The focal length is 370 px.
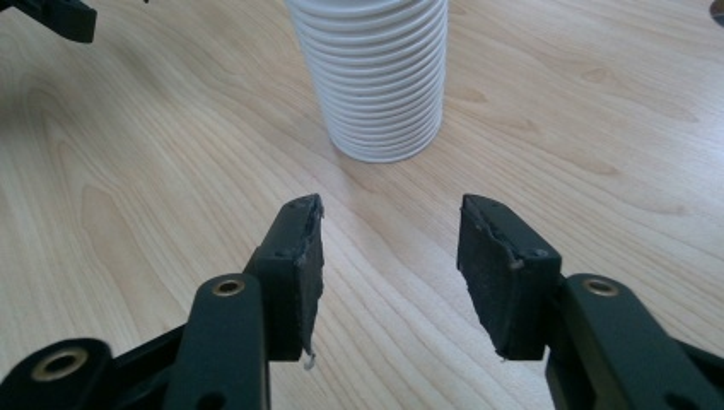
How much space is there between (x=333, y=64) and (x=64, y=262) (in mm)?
198

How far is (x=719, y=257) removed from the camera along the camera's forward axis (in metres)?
0.165

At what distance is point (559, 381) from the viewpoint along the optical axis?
0.216 ft

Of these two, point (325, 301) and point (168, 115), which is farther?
point (168, 115)

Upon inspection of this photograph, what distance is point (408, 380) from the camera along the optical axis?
15.9 cm

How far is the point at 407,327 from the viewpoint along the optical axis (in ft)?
0.558

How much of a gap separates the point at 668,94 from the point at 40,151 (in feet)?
1.381

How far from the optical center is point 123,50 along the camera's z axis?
1.064ft

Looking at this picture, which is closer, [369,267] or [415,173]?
[369,267]

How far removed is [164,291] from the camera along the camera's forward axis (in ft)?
0.649

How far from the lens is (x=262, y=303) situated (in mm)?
66

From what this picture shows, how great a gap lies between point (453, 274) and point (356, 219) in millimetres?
59

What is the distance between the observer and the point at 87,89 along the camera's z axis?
0.303 m

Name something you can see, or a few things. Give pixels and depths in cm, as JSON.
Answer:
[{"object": "cups", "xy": [376, 77], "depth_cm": 16.7}]

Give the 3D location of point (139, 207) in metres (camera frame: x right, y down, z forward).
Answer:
(-0.139, 0.002, 0.230)

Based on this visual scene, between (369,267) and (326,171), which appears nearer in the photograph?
(369,267)

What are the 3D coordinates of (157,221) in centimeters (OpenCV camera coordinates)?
(-12.3, 1.0, 22.3)

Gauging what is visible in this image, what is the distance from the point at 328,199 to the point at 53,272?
167 mm
